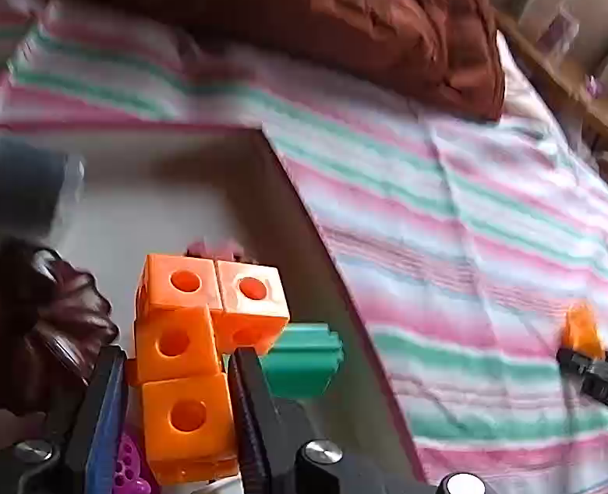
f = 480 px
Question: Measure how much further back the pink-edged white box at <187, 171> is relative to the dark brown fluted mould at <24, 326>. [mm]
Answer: 122 millimeters

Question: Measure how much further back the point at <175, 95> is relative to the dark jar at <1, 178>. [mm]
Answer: 152 millimeters

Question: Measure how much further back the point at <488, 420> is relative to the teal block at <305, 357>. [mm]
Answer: 83 millimeters

